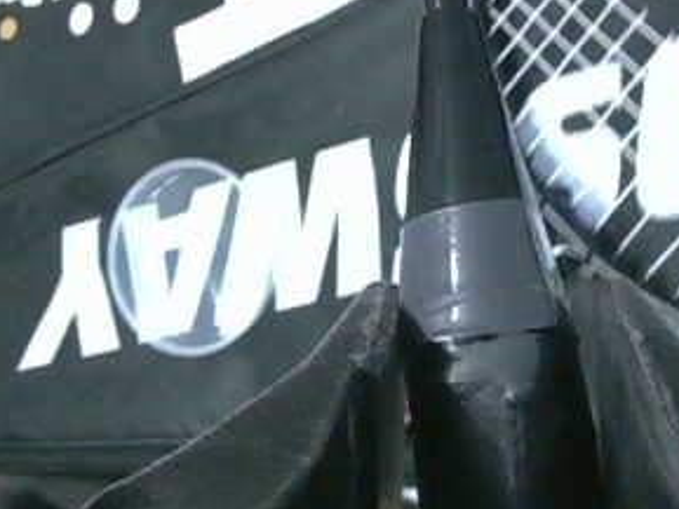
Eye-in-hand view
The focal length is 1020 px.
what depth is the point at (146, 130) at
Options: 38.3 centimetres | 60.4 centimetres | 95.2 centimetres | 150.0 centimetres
38.3 centimetres
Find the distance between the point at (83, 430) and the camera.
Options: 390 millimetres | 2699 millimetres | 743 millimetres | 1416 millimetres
390 millimetres
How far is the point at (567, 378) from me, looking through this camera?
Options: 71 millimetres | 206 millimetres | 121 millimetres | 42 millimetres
121 millimetres
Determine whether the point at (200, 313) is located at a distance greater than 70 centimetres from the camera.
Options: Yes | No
No
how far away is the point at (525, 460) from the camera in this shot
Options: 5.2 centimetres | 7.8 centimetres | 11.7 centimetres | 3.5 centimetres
11.7 centimetres
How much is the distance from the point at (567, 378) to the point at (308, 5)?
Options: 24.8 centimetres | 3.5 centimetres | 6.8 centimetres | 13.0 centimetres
24.8 centimetres
